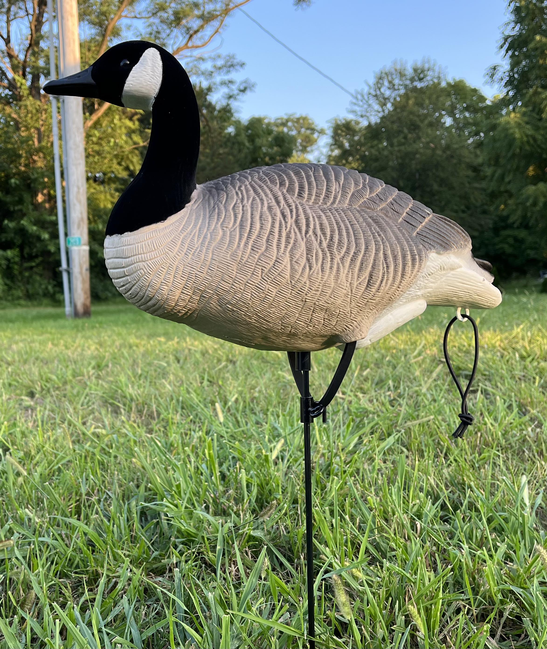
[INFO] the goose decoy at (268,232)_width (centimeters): 25.2
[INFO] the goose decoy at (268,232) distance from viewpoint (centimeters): 82.8
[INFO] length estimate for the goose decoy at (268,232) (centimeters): 66.0
